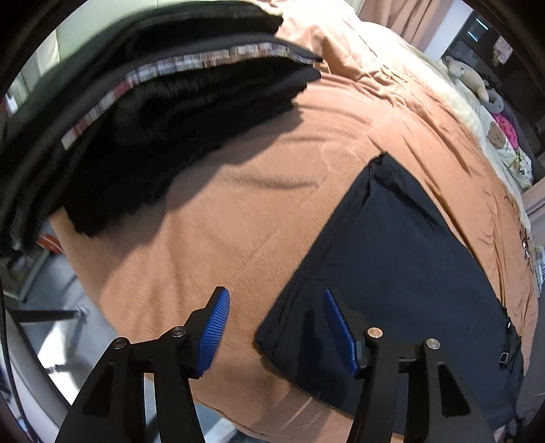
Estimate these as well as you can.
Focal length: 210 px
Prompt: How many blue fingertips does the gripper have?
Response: The gripper has two blue fingertips.

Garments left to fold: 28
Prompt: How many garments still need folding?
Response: 28 garments

Prompt: Between the pants at pixel [402, 266] and pixel [294, 355], which is nearer the lens?
Response: pixel [294, 355]

Prompt: how far between the pants at pixel [402, 266] and pixel [294, 355]
(in inches) A rough figure will do. Digits only.
Response: 5

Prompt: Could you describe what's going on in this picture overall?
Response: A dark navy garment is spread out on a bed with a peach-coloured cover, and a pile of black clothing sits at the upper left. A black gripper with two blue-tipped fingers reaches in from the bottom. Some soft toys can be seen in the background at the upper right.

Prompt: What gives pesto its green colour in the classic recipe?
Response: Fresh basil leaves

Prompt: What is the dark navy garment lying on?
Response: It is lying on the peach-coloured bed cover.

